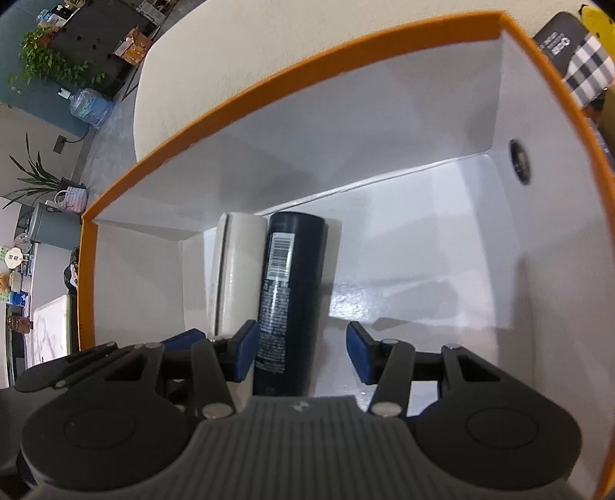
Operator: Range to the spot at (160, 296)? Write numbers in words.
Robot: Twenty-two centimetres.
Operator: How far off is the spot at (146, 329) from whoever took this picture? Write numbers in words.
Robot: Twenty centimetres.
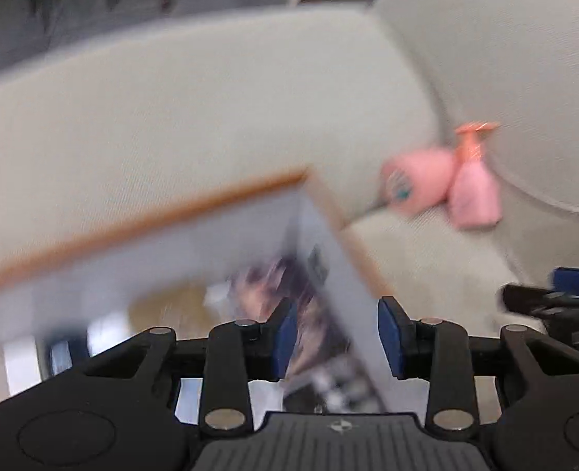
Operator: Range to the spot at (158, 168)? Write numbers in words.
Robot: Thirty-two centimetres.
Operator: How far off is the spot at (372, 120) from whoever took this picture? Write numbers in words.
Robot: Thirty-eight centimetres.
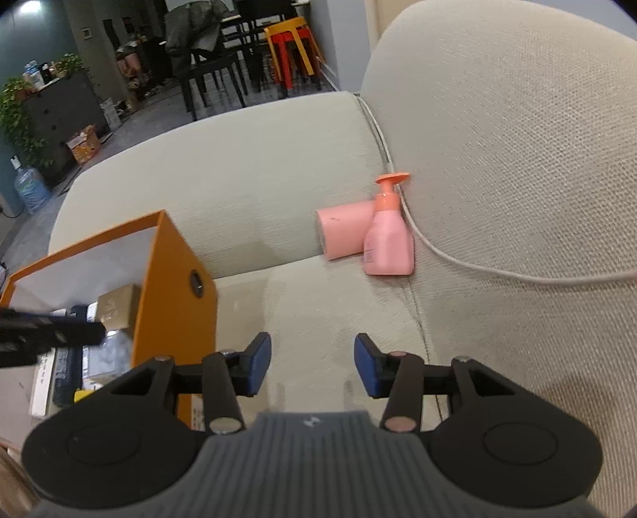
Operator: Range to the spot at (158, 140)? Write numbers in words.
Robot: Forty-four centimetres.
Operator: How far off is the spot at (512, 103) from whoever took this picture? Write numbers in words.
Robot: Sixteen centimetres.
